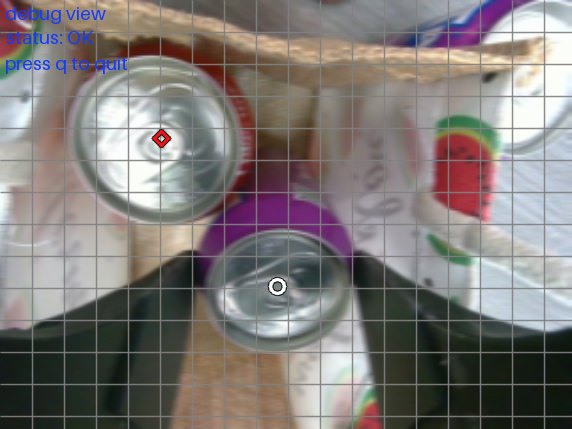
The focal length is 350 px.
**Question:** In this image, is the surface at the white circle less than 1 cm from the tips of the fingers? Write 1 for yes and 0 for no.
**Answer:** 0

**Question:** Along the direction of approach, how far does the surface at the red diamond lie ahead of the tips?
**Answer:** 0.8 cm

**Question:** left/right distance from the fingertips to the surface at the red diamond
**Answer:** left 3.6 cm

